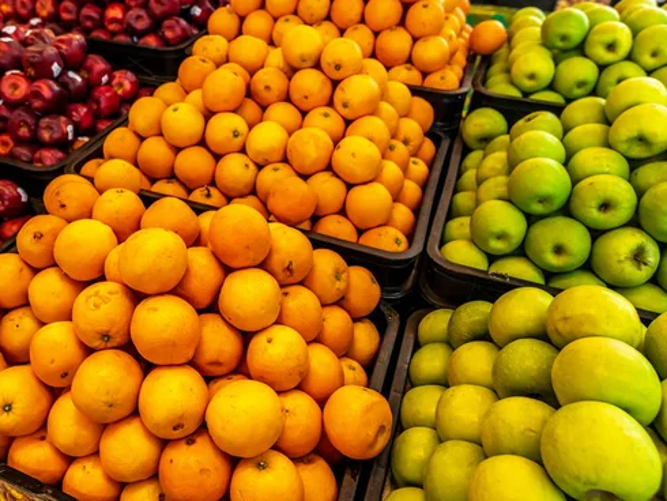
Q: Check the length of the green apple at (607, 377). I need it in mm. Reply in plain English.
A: End to end, the green apple at (607, 377) spans about 91 millimeters.
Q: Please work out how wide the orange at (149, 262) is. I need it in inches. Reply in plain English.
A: The true width of the orange at (149, 262) is 3.1 inches.
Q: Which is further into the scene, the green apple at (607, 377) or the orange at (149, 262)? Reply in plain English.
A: Of the green apple at (607, 377) and the orange at (149, 262), the one sitting further away is the orange.
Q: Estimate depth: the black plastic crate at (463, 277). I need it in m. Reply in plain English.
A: Along the camera's viewing axis, the black plastic crate at (463, 277) is 0.856 meters out.
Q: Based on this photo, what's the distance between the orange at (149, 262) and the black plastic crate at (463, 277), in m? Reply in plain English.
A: The Euclidean distance from the orange at (149, 262) to the black plastic crate at (463, 277) measures 0.421 meters.
